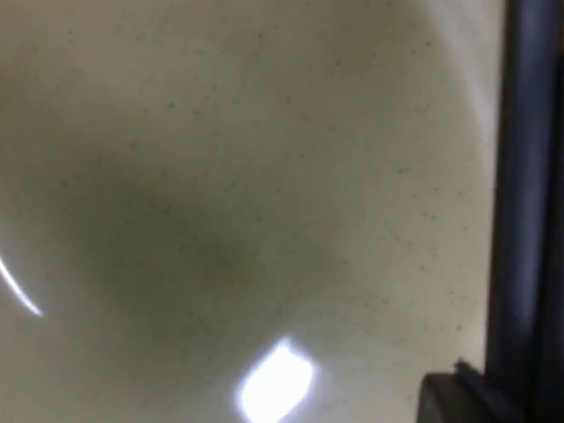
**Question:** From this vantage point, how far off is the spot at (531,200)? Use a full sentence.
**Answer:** From where the picture was taken, the spot at (531,200) is about 0.102 m away.

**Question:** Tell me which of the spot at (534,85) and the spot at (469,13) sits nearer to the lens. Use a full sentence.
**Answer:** Depth-wise, of the spot at (534,85) and the spot at (469,13), the nearer is the spot at (534,85).

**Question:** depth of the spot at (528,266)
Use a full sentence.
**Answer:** Looking through the camera, the spot at (528,266) is about 0.104 m away.

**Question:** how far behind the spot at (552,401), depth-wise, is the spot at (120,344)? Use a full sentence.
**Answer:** Along the viewing axis, the spot at (120,344) lies beyond the spot at (552,401) by 0.084 m.

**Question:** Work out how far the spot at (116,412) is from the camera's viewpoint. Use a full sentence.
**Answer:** Seen from the camera, the spot at (116,412) lies at a depth of 0.189 m.

